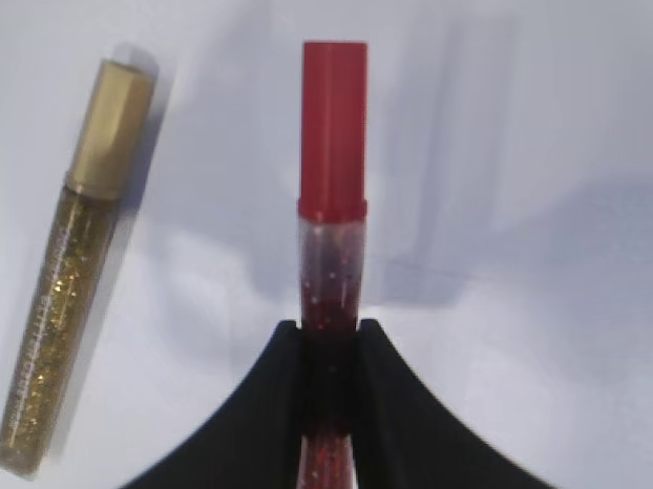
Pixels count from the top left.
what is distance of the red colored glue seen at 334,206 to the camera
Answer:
Roughly 92 mm from the viewpoint.
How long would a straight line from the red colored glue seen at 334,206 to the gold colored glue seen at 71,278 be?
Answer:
About 87 mm.
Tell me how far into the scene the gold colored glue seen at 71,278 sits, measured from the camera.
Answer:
About 141 mm.
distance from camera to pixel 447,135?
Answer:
Pixel 447,135 sits about 130 mm away.
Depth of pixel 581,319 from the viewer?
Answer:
Its depth is about 142 mm.
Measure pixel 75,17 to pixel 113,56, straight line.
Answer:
That's roughly 13 mm.
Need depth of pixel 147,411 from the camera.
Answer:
Close to 167 mm.
